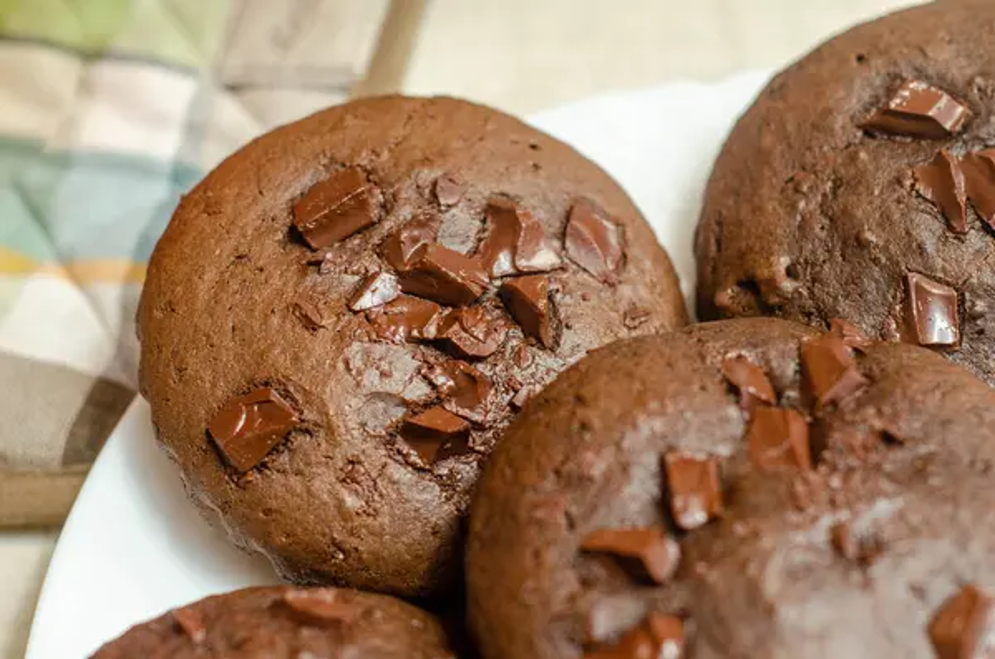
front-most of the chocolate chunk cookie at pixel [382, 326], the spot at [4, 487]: the chocolate chunk cookie at pixel [382, 326]
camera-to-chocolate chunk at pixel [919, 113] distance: 224 mm
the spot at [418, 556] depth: 217 mm
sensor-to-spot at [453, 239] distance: 225 mm
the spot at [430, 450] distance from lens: 215 mm
